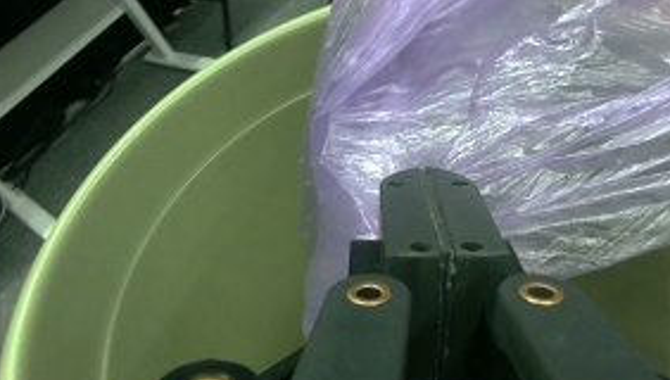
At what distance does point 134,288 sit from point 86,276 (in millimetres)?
20

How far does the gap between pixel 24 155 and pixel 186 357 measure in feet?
6.747

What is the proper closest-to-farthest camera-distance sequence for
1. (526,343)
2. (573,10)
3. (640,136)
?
(526,343), (640,136), (573,10)

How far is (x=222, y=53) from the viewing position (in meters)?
1.973

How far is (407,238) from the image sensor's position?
83 mm

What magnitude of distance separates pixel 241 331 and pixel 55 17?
6.298ft

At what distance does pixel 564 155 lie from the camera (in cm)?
9.5

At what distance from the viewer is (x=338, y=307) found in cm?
6.9

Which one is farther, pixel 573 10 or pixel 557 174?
pixel 573 10

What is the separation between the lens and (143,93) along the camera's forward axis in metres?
2.006

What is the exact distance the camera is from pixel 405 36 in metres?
0.129

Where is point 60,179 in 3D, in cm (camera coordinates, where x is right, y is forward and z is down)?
(-92.3, 183.4, -3.4)

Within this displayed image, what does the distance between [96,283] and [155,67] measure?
2.079 metres

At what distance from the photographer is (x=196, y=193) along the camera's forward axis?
8.90 inches

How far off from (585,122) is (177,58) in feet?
6.859

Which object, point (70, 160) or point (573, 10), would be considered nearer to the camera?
point (573, 10)

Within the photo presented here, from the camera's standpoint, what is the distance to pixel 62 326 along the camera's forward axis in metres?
0.171

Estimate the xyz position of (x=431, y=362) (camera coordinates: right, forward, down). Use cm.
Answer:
(1.6, 8.1, 2.8)

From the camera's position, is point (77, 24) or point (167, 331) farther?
point (77, 24)

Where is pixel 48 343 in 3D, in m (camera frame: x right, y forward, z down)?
(-0.087, 0.163, 0.047)

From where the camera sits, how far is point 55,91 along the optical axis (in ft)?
6.654

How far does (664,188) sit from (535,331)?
0.045 m

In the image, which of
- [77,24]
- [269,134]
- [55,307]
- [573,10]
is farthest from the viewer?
[77,24]
